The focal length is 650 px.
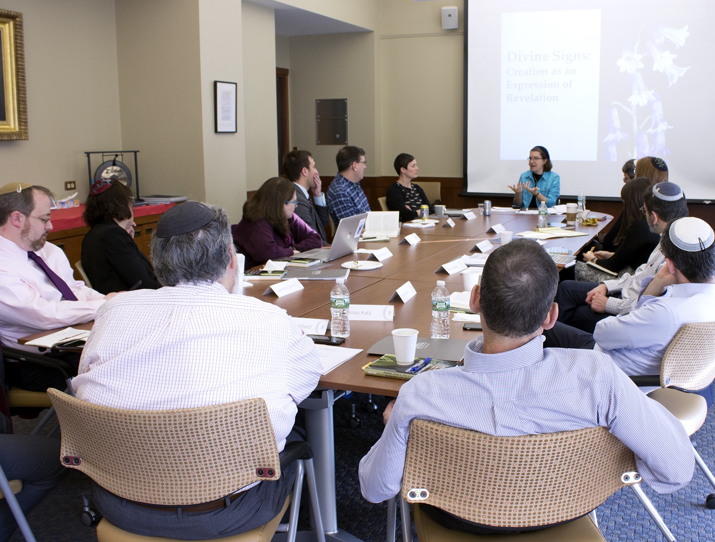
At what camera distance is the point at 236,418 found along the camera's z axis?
55.2 inches

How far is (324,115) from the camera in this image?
9.03m

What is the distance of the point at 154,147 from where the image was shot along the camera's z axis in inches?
236

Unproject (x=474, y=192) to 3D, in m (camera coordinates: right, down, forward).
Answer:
(1.58, -1.06, 8.80)

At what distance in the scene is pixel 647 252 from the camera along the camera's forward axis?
13.1 feet

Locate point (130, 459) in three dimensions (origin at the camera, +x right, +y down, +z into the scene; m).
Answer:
(-0.50, 0.42, 1.45)

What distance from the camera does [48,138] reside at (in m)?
5.21

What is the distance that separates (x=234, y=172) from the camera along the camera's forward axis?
6363 millimetres

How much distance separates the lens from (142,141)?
6.04 metres

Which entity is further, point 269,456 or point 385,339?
point 385,339

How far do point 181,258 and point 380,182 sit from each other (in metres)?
7.56

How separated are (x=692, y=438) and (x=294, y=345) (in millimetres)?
2262

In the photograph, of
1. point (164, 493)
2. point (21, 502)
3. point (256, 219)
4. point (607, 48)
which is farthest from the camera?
point (607, 48)

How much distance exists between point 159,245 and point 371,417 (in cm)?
192

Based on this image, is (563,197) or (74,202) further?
(563,197)

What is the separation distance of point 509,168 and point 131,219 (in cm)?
606

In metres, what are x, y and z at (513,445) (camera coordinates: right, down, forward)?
(0.29, 0.32, 1.22)

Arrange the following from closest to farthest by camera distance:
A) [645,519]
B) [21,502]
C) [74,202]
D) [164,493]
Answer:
[164,493] → [21,502] → [645,519] → [74,202]

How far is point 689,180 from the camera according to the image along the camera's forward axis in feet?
25.6

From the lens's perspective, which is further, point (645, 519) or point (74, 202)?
point (74, 202)

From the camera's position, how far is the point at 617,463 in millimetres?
1335

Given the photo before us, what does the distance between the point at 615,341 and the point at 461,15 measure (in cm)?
705

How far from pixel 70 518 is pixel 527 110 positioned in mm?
7247
